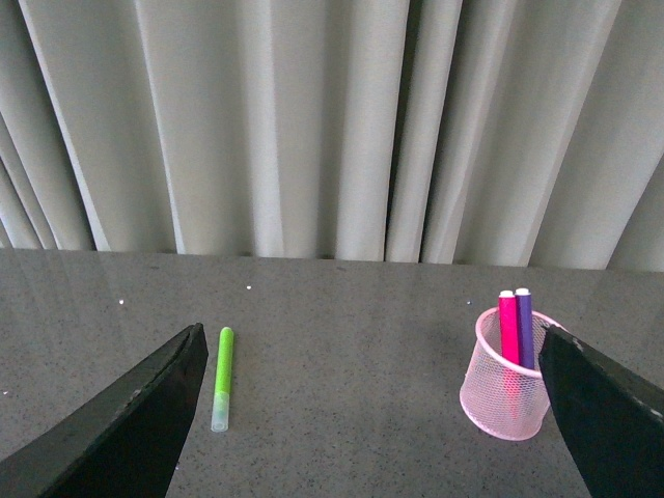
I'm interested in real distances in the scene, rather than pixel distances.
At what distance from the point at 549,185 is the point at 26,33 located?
704mm

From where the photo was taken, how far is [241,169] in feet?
2.050

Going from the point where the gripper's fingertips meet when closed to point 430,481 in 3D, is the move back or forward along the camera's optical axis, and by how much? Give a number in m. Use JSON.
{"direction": "forward", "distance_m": 0.254}

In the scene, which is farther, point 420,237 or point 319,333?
point 420,237

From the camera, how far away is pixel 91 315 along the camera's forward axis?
521 mm

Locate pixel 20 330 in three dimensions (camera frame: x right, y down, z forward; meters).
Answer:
(-0.376, 0.091, 0.495)

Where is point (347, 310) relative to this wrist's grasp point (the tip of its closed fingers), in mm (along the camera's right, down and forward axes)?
(11, 53, 453)

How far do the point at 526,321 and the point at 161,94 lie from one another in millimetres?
489

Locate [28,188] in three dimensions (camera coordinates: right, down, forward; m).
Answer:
(-0.438, -0.096, 0.591)

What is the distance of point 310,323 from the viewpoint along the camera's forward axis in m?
0.529

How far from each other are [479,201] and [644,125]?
9.17 inches

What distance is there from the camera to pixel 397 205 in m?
0.624

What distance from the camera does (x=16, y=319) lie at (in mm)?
513

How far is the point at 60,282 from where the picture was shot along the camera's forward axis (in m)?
0.579

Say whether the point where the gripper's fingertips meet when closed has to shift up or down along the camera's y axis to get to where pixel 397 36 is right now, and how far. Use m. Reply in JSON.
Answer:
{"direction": "up", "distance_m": 0.277}

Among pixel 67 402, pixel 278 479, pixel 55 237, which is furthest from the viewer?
pixel 55 237

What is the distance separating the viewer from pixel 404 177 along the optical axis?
23.44 inches

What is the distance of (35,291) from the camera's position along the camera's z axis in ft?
1.840

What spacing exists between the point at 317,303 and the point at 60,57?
0.436 metres

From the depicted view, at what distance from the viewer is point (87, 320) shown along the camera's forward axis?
1.690 feet

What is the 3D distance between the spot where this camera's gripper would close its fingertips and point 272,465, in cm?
31.2

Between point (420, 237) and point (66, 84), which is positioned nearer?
point (66, 84)

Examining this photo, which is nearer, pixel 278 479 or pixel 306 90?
pixel 278 479

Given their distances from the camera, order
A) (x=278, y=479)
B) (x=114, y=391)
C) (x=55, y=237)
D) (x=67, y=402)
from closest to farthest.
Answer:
(x=114, y=391) < (x=278, y=479) < (x=67, y=402) < (x=55, y=237)

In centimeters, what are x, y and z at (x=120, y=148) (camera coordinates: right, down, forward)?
(-30.0, -15.1, 58.5)

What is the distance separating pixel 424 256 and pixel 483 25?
339 millimetres

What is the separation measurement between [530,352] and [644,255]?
1.576 feet
